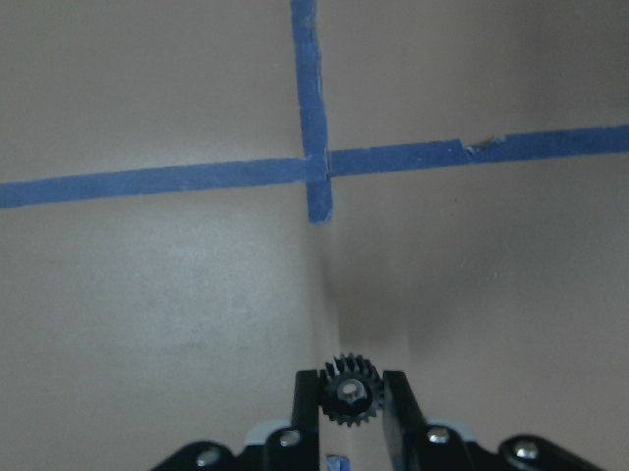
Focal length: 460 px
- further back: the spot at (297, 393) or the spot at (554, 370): spot at (554, 370)
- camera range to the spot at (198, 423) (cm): 20
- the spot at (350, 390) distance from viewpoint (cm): 15
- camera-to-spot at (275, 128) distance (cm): 18
